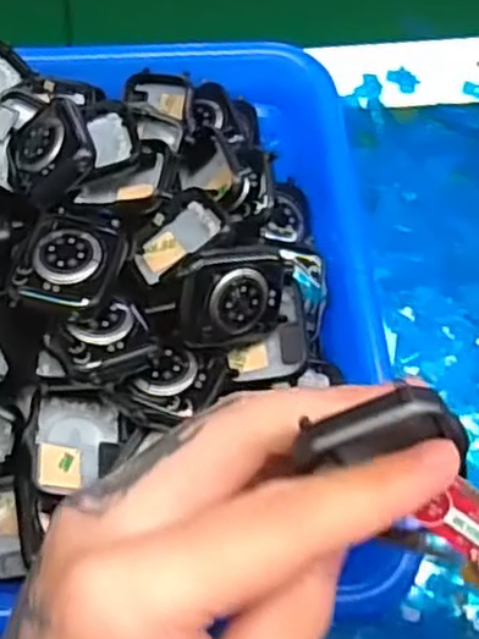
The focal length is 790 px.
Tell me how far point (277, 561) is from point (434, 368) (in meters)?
0.186

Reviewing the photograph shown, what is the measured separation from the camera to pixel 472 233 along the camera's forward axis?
1.262 ft

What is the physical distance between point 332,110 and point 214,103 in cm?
5.5

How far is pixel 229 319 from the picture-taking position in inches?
11.60

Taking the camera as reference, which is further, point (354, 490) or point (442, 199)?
point (442, 199)

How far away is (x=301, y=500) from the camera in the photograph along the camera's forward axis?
0.607 feet

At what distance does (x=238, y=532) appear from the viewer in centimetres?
17.9

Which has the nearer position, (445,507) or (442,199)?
(445,507)

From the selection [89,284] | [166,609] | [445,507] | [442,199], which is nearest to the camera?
[166,609]

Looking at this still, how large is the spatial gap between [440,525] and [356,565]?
118 millimetres

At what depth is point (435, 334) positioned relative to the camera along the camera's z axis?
0.355 meters

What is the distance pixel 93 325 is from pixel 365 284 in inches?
4.69

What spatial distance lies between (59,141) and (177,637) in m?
0.191

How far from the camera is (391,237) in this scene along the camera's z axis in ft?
1.214

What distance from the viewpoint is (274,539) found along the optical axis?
180 millimetres

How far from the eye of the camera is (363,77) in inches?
15.99

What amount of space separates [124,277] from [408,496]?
15.0 cm

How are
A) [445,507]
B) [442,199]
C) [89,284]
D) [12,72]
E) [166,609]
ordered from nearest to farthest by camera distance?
[166,609] < [445,507] < [89,284] < [12,72] < [442,199]

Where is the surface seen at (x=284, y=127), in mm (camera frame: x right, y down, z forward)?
(20, -93, 378)

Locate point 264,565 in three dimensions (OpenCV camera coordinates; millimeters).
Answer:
(4, 51, 179)

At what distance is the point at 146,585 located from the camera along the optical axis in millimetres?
172

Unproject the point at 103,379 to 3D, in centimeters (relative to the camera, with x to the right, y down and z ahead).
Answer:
(-4.8, 2.0, 27.7)
